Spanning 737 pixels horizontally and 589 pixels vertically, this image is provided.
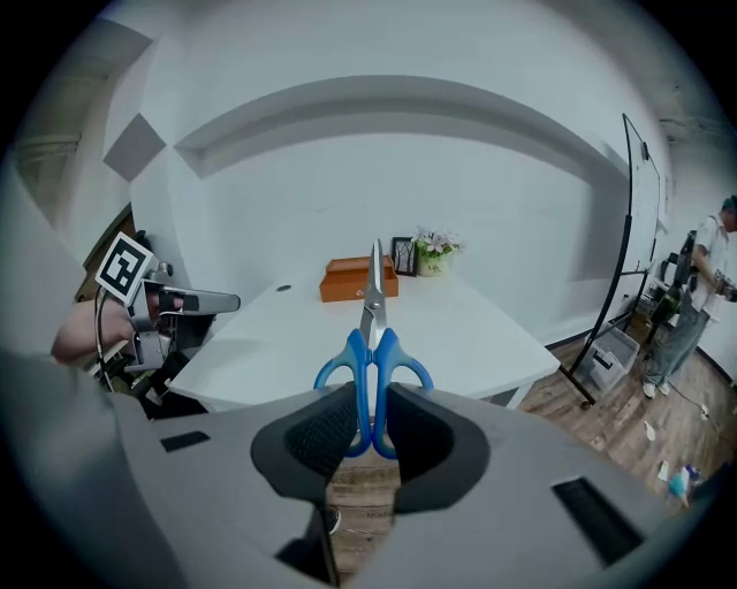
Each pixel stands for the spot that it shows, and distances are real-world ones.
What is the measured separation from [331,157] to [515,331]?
86.4 centimetres

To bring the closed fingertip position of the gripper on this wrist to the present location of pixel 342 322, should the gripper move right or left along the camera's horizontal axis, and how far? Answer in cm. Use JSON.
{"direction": "left", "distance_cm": 6.4}

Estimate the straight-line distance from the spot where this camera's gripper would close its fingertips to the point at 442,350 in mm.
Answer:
284

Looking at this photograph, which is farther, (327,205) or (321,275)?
(321,275)

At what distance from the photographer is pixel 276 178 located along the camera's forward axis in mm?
611

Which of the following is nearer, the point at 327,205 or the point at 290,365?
the point at 290,365

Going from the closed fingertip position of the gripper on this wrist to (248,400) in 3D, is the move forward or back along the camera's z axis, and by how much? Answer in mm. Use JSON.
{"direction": "forward", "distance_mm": 140}

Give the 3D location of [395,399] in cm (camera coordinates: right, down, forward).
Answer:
(1.5, 6.0, 9.1)

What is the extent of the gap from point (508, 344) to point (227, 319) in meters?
1.181

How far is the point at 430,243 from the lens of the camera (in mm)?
608

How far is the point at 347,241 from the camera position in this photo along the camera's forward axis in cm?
73.4

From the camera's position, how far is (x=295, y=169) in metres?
0.602

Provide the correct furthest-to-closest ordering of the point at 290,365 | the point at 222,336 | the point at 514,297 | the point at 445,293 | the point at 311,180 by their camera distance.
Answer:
the point at 514,297 > the point at 311,180 > the point at 445,293 > the point at 222,336 > the point at 290,365

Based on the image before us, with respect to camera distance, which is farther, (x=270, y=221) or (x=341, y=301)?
(x=270, y=221)

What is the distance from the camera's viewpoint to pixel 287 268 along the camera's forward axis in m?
0.775

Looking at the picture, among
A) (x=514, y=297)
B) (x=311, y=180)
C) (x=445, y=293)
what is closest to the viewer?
(x=445, y=293)

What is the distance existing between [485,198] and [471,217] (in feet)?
0.400

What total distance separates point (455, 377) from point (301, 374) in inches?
11.21

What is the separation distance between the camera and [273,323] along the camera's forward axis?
1.528ft

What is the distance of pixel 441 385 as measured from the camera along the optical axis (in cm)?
26.1

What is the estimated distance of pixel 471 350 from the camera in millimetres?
324

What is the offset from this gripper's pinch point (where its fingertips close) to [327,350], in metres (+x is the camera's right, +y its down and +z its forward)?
(-0.084, 0.067, 0.256)

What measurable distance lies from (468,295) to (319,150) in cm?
79.9

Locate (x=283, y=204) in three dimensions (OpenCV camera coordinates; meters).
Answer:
(-0.369, -0.394, 0.658)

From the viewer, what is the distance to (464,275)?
820mm

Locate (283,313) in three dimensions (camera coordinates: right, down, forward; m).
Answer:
(-0.271, 0.058, 0.518)

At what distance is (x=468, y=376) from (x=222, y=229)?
3.594ft
